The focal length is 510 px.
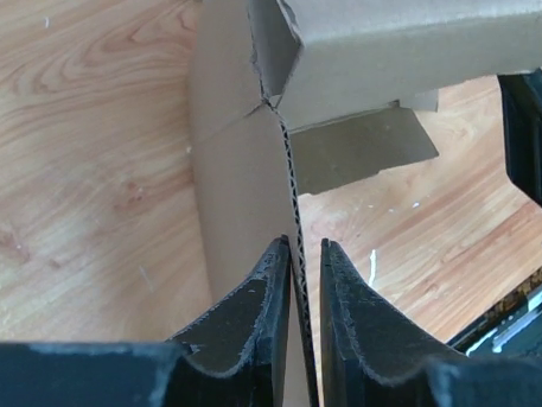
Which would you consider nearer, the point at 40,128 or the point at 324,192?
the point at 40,128

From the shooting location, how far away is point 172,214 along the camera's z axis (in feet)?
1.34

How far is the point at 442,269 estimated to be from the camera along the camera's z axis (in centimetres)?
48.5

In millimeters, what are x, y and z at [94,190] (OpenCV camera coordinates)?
(-130, -10, 390)

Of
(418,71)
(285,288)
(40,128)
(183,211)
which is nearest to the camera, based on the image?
(285,288)

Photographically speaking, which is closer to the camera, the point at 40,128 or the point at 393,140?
the point at 40,128

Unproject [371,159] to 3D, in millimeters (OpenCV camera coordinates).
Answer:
(86, -38, 432)

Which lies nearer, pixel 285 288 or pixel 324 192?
pixel 285 288

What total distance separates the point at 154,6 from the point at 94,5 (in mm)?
43

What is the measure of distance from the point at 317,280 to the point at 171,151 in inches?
6.50

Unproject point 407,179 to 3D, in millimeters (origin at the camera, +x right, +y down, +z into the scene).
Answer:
(126, -22, 466)

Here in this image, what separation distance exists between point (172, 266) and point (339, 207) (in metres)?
0.15

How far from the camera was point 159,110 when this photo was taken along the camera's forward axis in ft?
1.31

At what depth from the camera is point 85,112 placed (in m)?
0.38

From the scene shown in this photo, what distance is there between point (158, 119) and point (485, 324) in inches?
14.96

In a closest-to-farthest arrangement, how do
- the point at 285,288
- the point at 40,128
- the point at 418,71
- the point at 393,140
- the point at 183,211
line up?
the point at 285,288 < the point at 418,71 < the point at 40,128 < the point at 183,211 < the point at 393,140

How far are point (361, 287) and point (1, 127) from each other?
1.127 feet

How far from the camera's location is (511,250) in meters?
0.51

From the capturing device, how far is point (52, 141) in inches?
14.94

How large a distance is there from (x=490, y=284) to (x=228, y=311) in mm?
474

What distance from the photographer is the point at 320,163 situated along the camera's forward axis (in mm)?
429

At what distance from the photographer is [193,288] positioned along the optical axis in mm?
418

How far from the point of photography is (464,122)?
47.8 cm
